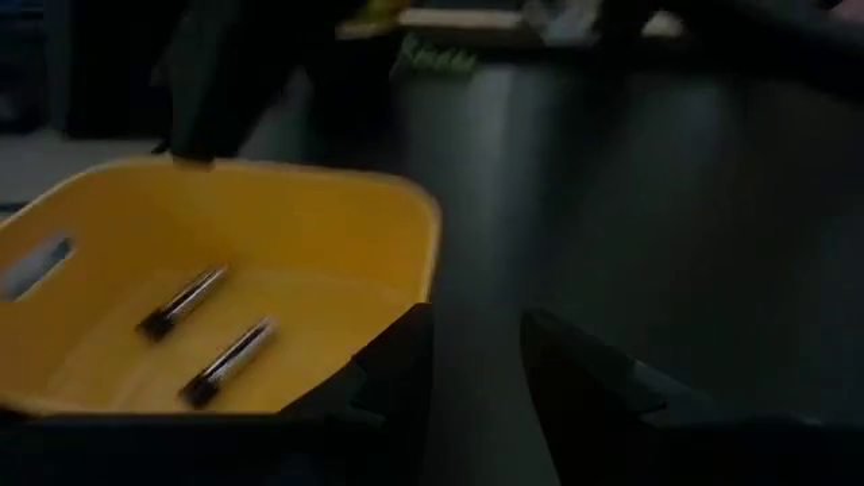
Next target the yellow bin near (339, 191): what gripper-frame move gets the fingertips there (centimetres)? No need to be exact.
5 centimetres left, 1 centimetre up and 9 centimetres forward
